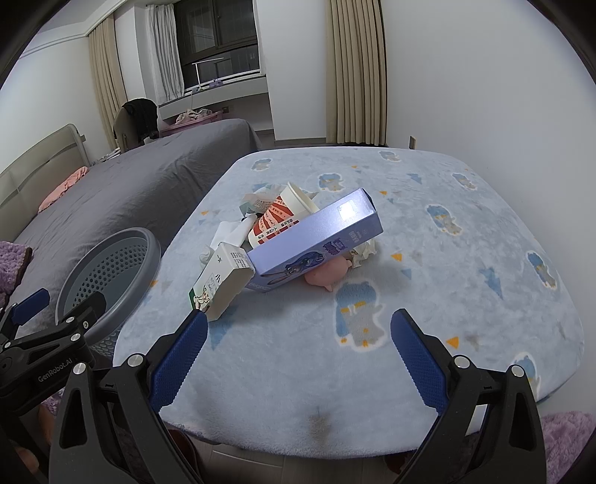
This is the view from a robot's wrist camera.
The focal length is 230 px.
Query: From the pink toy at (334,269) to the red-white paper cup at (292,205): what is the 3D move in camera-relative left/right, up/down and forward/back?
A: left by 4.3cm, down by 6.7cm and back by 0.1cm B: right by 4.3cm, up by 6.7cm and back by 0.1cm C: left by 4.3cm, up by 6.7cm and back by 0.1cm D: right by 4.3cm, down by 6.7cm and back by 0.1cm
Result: C: left by 4.3cm, up by 6.7cm and back by 0.1cm
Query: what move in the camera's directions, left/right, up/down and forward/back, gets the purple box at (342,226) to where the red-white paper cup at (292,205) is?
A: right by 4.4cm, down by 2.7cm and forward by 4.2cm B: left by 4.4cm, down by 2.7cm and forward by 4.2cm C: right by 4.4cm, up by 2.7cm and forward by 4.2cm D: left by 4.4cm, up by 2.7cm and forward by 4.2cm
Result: D: left by 4.4cm, up by 2.7cm and forward by 4.2cm
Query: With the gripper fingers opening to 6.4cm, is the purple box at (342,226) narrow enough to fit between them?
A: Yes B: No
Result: A: Yes
